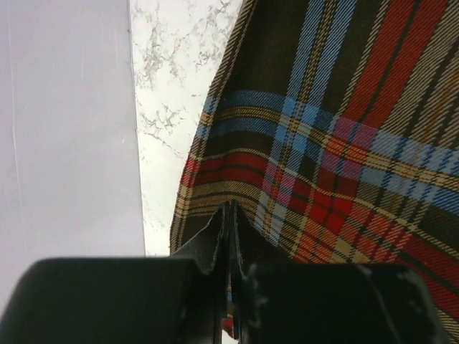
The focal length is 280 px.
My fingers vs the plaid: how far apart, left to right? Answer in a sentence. In the left-right direction, the plaid is displaced from the claw by 1.5 in to the right.
